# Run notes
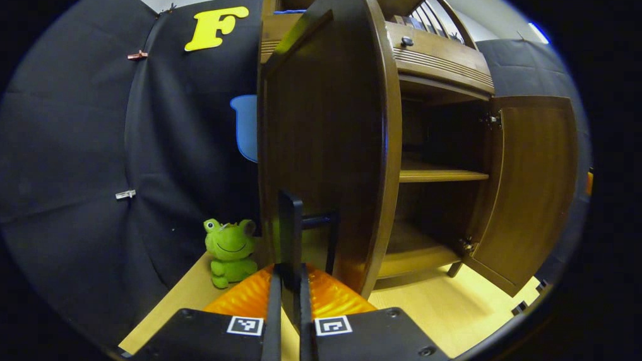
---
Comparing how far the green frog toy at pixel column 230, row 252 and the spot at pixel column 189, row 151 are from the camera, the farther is the spot at pixel column 189, row 151.
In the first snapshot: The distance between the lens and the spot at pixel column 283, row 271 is 123 millimetres.
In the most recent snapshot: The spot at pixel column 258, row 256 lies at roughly 562 millimetres from the camera.
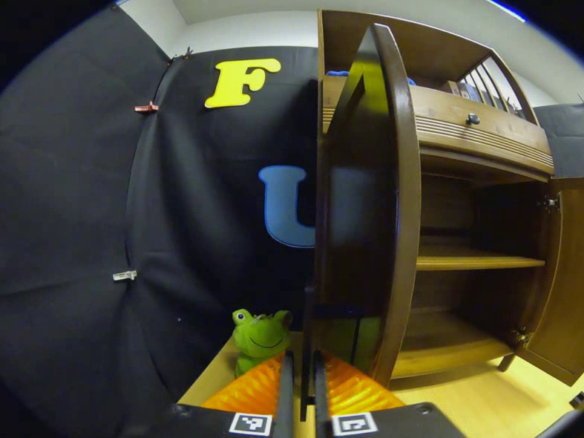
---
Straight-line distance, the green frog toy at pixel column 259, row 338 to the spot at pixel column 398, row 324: 451 millimetres.
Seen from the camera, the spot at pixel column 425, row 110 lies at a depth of 346 millimetres.
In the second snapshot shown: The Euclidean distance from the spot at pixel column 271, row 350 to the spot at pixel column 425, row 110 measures 647 millimetres.
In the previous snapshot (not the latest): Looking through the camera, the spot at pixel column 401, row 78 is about 327 millimetres away.
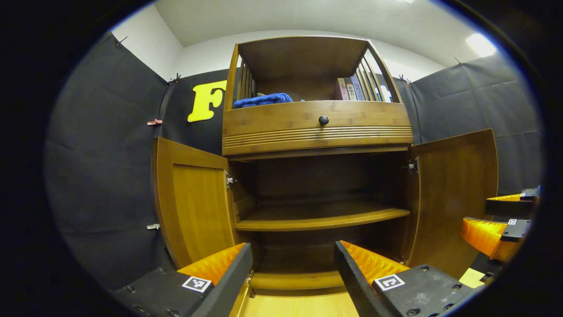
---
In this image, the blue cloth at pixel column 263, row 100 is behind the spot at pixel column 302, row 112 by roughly 70 millimetres.
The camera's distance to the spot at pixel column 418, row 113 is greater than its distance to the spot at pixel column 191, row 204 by 651 millimetres.
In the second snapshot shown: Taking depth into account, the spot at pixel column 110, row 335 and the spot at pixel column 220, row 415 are 844 millimetres apart.
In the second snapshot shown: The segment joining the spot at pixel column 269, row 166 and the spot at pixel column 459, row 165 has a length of 588 millimetres.
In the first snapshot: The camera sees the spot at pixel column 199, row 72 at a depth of 611 millimetres.
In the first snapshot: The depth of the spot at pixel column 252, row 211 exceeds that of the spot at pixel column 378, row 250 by 701 millimetres.
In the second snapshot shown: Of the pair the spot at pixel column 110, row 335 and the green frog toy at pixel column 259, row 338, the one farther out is the spot at pixel column 110, row 335.
